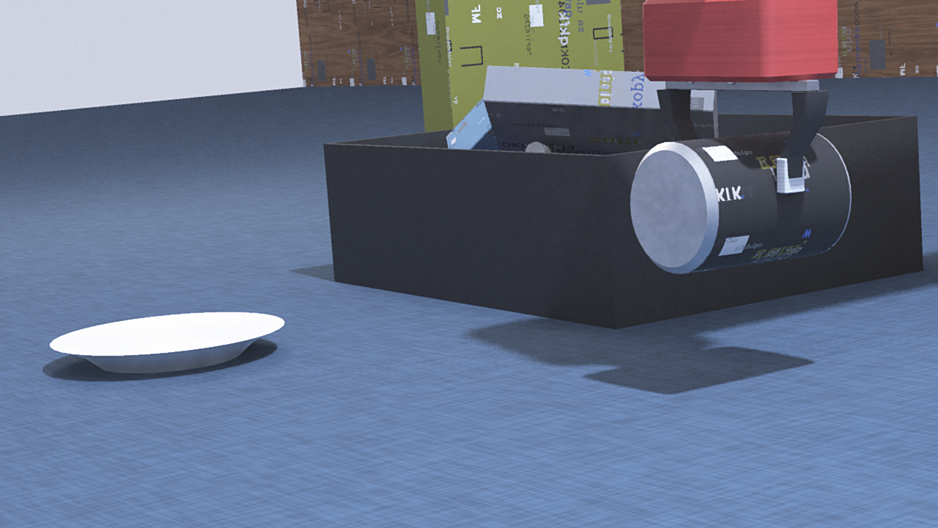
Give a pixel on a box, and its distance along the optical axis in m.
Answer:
(585, 110), 1.465 m

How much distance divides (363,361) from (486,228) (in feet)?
0.697

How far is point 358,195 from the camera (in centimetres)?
158.1

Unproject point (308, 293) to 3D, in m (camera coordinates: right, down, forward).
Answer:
(-0.134, 0.025, 1.579)

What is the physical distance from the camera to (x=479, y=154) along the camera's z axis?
1.417 meters

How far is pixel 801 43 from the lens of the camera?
1.027 meters

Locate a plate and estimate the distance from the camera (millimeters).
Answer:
(168,339), 1360 millimeters

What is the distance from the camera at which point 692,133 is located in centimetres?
111.9

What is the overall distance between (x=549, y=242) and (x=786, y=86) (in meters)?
0.348

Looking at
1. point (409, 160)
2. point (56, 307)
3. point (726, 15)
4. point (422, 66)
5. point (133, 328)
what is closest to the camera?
point (726, 15)

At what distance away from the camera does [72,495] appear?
94.4cm

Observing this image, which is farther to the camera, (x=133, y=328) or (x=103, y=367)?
(x=133, y=328)

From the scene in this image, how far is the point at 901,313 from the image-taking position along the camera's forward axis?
128.5cm

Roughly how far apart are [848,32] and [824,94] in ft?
11.386

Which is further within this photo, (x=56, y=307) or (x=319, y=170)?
(x=319, y=170)

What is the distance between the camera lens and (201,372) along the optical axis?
4.110 ft

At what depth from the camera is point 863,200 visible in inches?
56.00

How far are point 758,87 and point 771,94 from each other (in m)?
2.975

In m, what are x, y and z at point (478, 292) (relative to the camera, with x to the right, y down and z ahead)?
(0.008, 0.022, 1.444)
